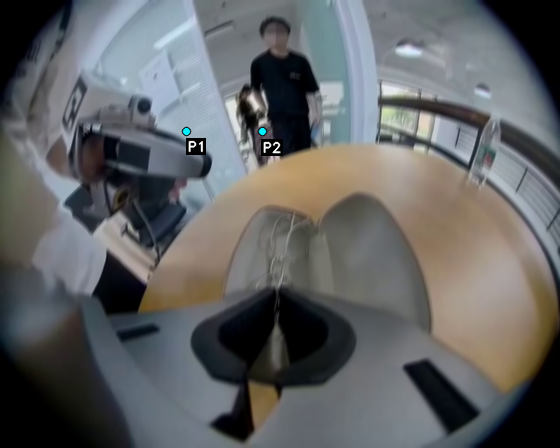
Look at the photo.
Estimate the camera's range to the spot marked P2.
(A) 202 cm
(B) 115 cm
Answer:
A
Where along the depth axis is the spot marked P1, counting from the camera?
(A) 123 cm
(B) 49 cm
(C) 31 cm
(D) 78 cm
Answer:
D
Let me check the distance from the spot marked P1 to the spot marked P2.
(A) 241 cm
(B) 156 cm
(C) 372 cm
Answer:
B
